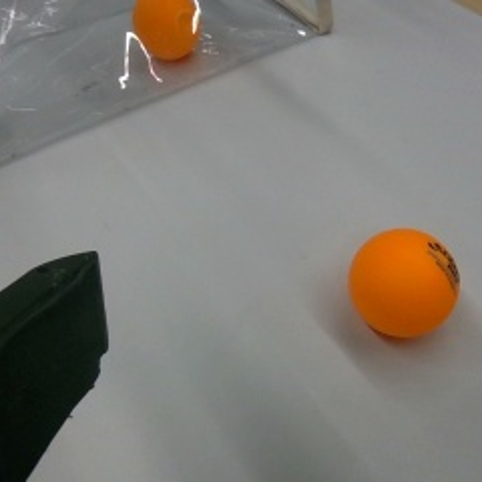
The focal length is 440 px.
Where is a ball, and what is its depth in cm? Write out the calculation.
Pixel: (404, 282)
Endpoints: (348, 284), (458, 284)
Size in pixels = 458 - 348 = 110 px
Physical size ≈ 3.8 cm
Depth = focal length · physical size / size in pixels = 440 · 3.8 / 110 = 15.2 cm
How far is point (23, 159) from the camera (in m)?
0.225
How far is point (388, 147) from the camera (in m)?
0.233
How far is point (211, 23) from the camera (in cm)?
30.4
